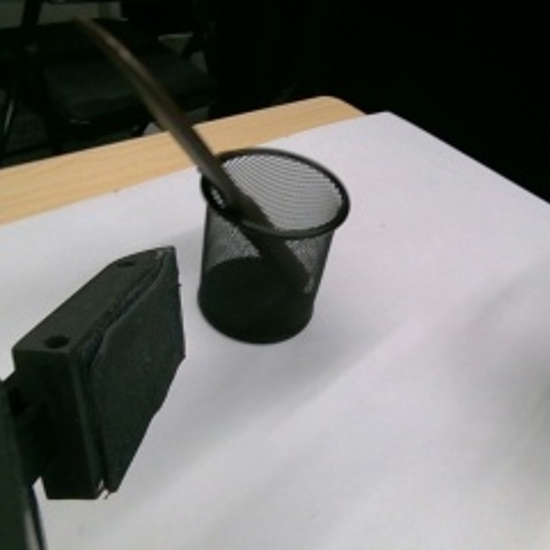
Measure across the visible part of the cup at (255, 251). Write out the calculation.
Physical size ≈ 12.6 cm
Edge pixels: (227, 333), (289, 154)
Size in the image = sqrt((289 - 227)^2 + (333 - 154)^2) = 189 px
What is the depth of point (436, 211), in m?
0.513
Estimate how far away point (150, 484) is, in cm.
25.1
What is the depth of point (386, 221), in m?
0.478
